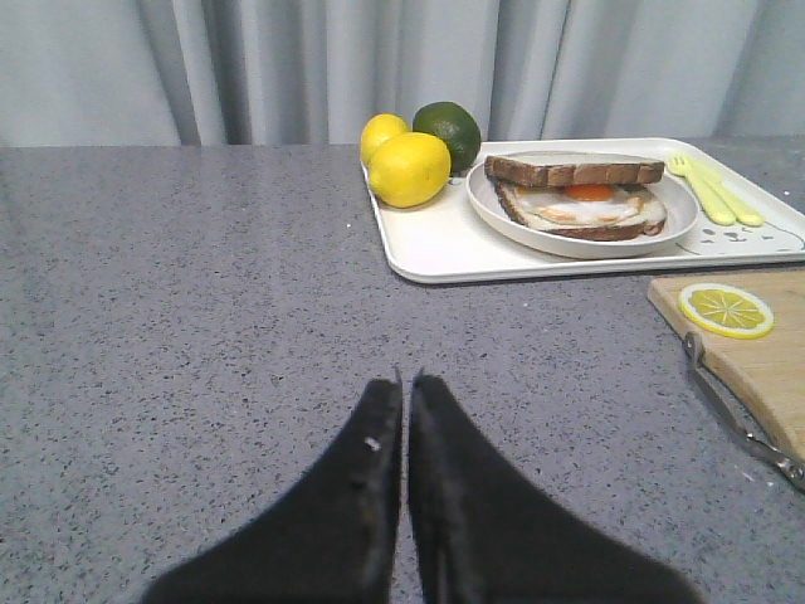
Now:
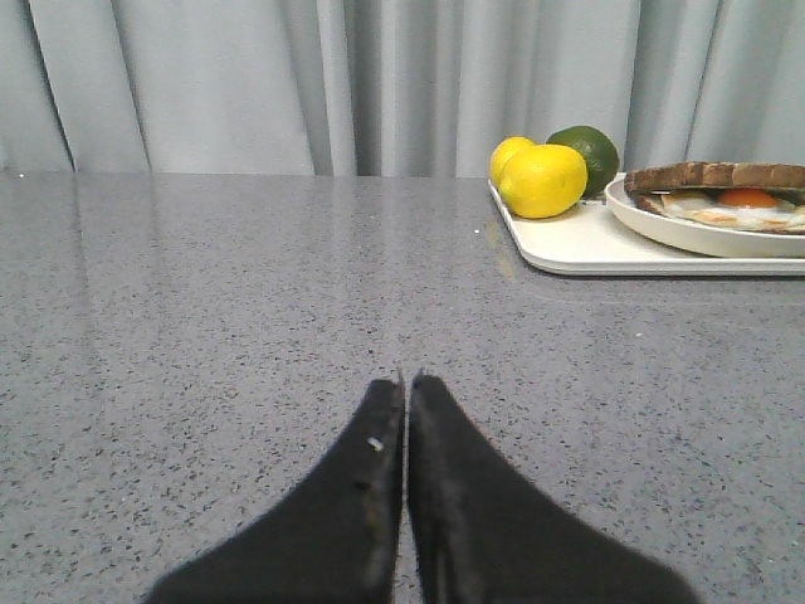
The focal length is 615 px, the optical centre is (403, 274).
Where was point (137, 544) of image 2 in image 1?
out of view
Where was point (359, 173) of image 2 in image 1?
[228, 139]
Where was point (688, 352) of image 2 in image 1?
[523, 375]
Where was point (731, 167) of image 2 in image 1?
[573, 169]
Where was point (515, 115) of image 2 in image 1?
[385, 82]
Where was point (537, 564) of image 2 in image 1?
on the gripper
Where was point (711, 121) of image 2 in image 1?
[566, 90]
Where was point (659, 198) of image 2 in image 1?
[513, 190]
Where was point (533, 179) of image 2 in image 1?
[400, 174]
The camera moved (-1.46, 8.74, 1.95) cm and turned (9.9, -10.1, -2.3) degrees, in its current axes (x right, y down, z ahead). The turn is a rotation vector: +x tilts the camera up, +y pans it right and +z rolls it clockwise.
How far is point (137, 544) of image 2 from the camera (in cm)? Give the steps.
Match in image 1: out of view, so can't triangulate
Depth by eye ≈ 20.5 cm
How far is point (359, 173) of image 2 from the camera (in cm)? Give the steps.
Match in image 1: (228, 139)
Lens distortion: small
With the camera's turn undone = (228, 139) rotated by (-9.9, 10.1, 2.3) degrees = (347, 246)
Shift in y = 246 - 173 = 73 px
Pixels from centre = 246 - 274 = -28 px
Depth = (focal length · move down - pixels from centre · move ahead) / shift = (615 · 8.74 - (-28) · 1.95) / 73 = (5375.1 - (-54.6)) / 73 = 5429.7 / 73 = 74.4 cm
